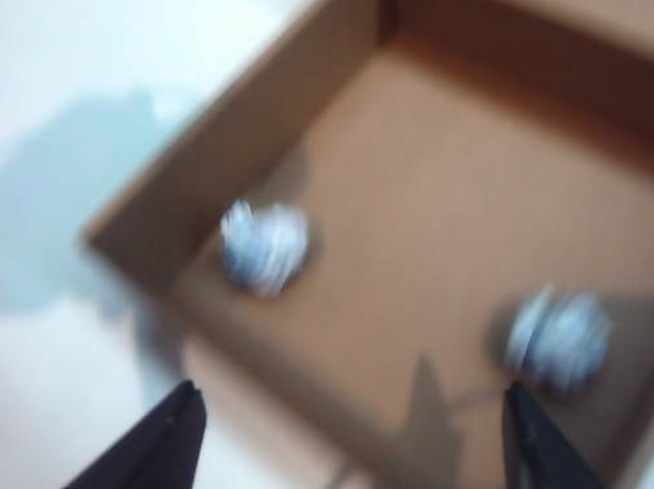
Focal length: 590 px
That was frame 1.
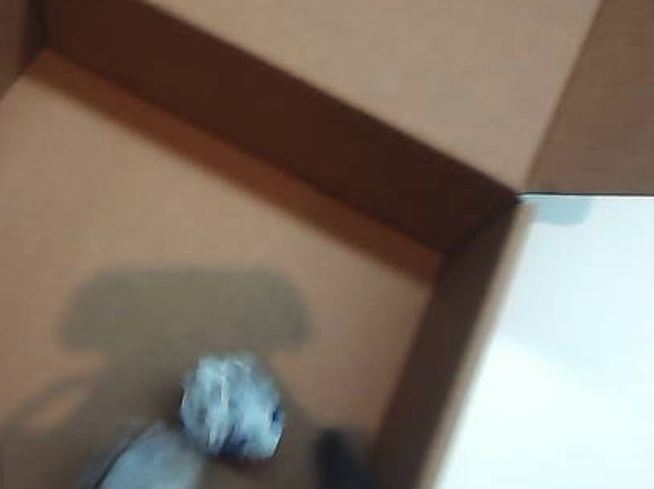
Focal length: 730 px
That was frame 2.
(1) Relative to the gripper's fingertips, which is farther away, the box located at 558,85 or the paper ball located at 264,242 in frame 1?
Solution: The box.
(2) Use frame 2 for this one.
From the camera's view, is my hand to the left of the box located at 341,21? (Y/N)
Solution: Y.
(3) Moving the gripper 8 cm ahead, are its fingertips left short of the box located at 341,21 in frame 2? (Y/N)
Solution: Y.
